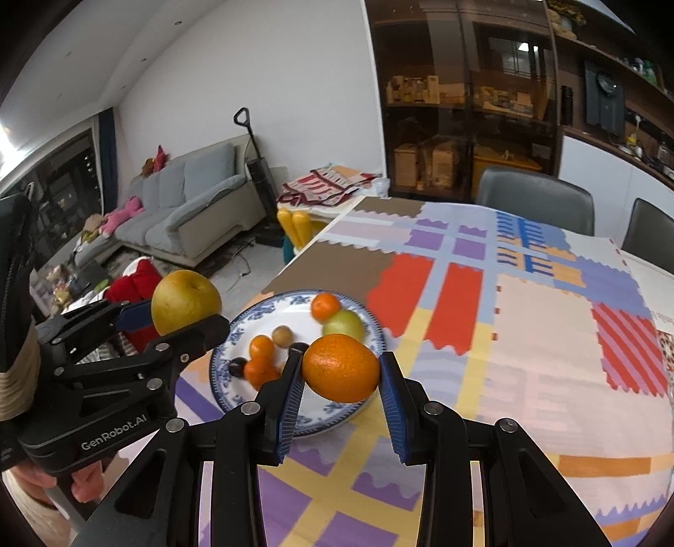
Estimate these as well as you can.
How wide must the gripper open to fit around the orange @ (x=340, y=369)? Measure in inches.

1.3 inches

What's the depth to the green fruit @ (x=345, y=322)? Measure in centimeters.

28.2 centimeters

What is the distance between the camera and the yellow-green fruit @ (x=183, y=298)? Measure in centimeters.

13.1 centimeters

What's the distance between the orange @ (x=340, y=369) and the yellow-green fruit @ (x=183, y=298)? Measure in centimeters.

9.9 centimeters

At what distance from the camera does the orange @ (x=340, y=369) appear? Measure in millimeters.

103 millimeters

